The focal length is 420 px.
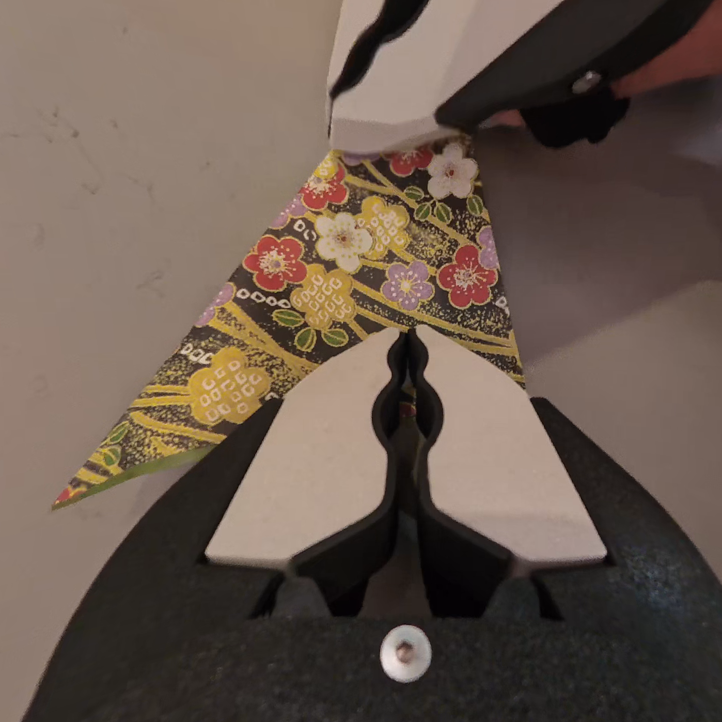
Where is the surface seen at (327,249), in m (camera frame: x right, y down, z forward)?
(-0.011, -0.039, 0.151)

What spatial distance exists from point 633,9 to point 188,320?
0.147 m

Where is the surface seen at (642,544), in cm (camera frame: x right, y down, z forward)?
(4.4, 2.9, 5.9)

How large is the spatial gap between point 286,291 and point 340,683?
0.118 meters

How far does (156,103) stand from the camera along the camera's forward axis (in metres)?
0.167

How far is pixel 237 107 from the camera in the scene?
0.164 meters

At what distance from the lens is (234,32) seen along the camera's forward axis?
6.58 inches

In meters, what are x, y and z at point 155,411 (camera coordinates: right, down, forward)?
(-0.057, 0.015, 0.127)

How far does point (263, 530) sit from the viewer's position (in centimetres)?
6.9

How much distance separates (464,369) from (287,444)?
0.047 meters

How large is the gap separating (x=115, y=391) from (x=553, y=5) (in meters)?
0.165

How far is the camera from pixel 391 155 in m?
0.153

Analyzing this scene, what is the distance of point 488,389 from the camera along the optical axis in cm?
9.5

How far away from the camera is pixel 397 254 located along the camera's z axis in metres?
0.149

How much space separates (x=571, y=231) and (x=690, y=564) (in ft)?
0.396

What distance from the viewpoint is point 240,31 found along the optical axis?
16.7 centimetres

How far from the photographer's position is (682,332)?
13.5 cm

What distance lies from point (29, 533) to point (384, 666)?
0.154 meters
